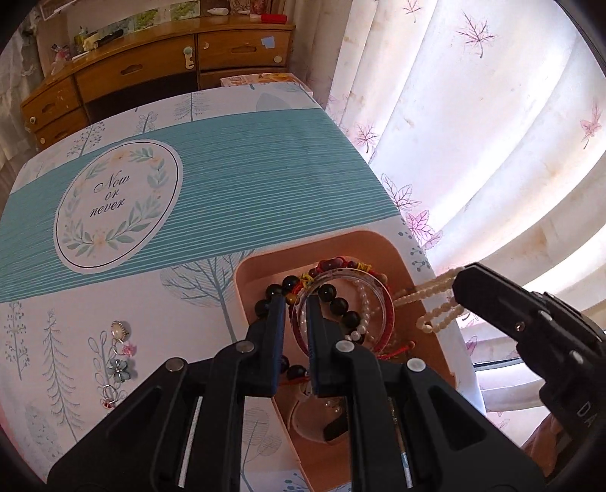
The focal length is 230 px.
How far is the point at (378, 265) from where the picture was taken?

19.8cm

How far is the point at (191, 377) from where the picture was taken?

6.5cm

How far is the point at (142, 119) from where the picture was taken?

28.9cm

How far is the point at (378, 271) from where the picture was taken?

20.1cm

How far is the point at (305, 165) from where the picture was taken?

27.1cm

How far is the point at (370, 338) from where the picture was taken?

16.3cm

